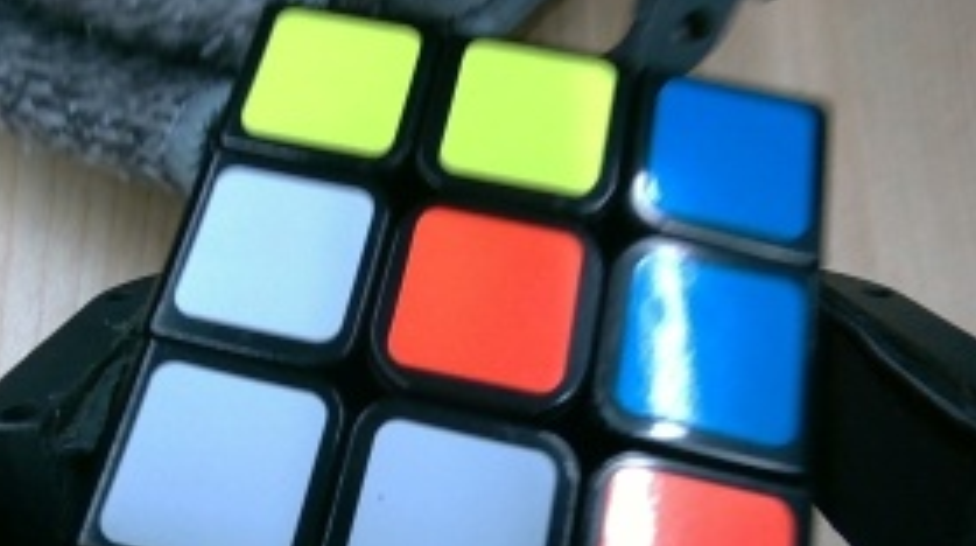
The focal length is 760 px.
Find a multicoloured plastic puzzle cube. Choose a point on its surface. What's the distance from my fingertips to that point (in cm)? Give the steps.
Where the fingertips would meet: at (505, 346), depth ~ 11.2 cm
Multicoloured plastic puzzle cube: at (460, 456), depth ~ 5.5 cm
Ahead = object depth - fingertip depth = 5.5 - 11.2 = -5.7 cm
Right of the fingertips ~ -0.8 cm
Down from the fingertips ~ 0.7 cm
Total distance = sqrt(ahead**2 + right**2 + down**2) = sqrt((-5.7)**2 + (-0.8)**2 + 0.7**2) = 5.8 cm
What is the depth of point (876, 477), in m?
0.067
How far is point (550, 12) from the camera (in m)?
0.148
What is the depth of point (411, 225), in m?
0.061
